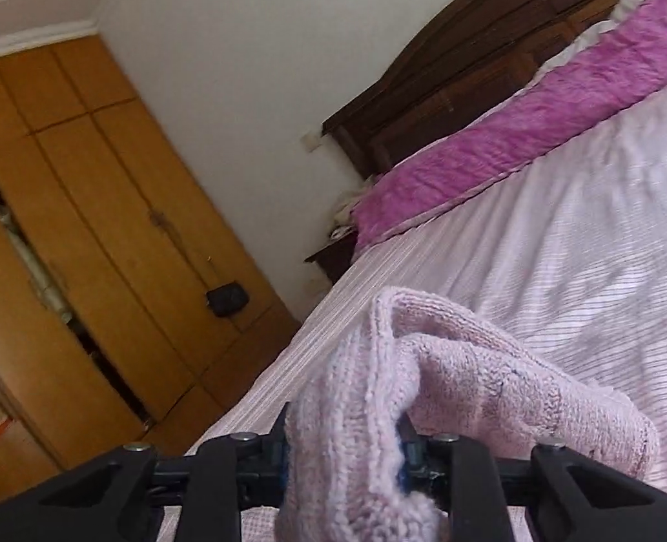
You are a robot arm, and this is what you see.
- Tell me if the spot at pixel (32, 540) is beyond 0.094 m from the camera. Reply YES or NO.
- NO
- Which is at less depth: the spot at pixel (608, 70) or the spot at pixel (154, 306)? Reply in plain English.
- Closer: the spot at pixel (608, 70)
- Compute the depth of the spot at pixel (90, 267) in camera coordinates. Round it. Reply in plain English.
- Roughly 2.1 m.
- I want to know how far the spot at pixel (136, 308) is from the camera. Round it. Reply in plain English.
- Estimated at 2.2 m.
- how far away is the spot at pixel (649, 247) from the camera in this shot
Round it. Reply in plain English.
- About 0.5 m.
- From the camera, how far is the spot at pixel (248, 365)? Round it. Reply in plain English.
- It's 2.5 m away.
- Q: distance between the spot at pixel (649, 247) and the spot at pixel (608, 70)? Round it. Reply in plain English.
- ~1.0 m
